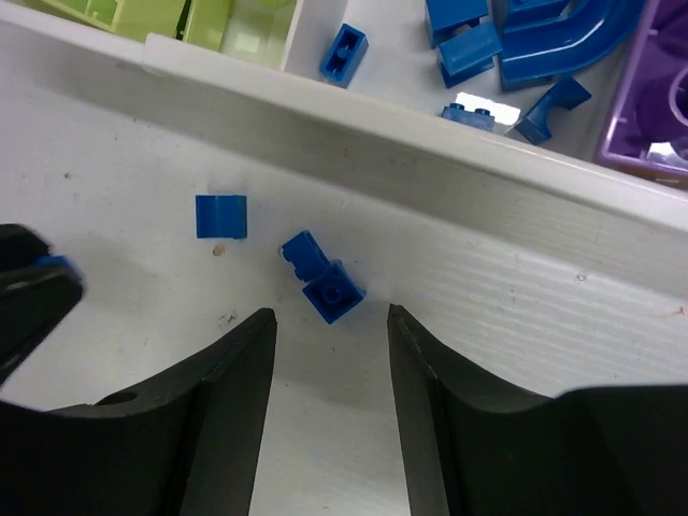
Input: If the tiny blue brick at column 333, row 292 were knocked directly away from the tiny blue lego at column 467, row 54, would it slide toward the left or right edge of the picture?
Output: left
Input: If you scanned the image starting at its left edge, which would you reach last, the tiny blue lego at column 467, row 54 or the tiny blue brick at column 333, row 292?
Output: the tiny blue lego
